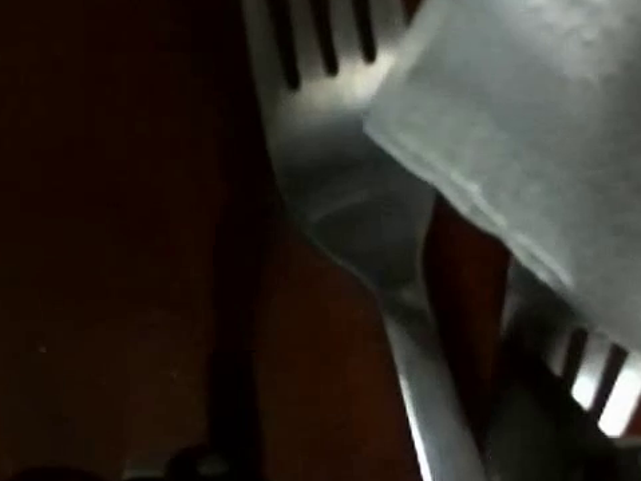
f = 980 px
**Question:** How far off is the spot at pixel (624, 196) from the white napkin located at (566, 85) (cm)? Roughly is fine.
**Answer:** 2

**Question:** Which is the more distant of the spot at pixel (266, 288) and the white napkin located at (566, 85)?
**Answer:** spot at pixel (266, 288)

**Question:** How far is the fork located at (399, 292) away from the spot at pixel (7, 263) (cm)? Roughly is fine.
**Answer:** 7

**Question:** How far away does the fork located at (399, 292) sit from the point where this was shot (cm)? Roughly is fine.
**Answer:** 16

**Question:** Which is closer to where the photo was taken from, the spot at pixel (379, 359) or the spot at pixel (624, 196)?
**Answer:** spot at pixel (624, 196)

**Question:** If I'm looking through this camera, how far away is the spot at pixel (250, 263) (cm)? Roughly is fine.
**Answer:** 17

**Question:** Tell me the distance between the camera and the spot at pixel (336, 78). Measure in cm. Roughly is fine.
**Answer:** 15

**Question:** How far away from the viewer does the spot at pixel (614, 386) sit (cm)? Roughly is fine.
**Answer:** 17

